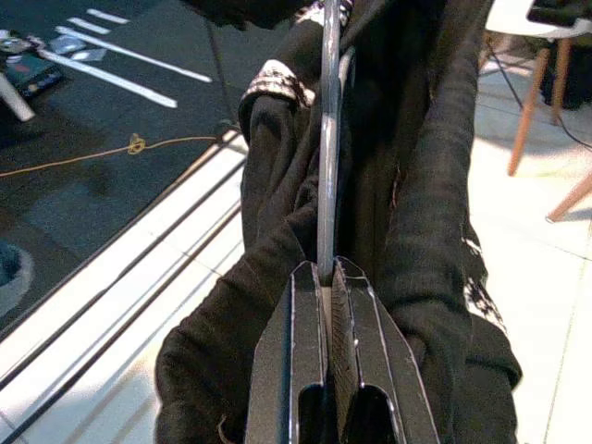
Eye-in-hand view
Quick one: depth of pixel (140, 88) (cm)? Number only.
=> 143.0
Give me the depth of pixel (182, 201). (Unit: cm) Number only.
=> 110.8
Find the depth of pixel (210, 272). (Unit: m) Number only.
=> 0.986
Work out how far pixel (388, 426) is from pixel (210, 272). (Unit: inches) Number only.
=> 37.9
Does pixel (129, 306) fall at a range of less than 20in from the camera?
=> No
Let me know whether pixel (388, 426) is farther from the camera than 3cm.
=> Yes
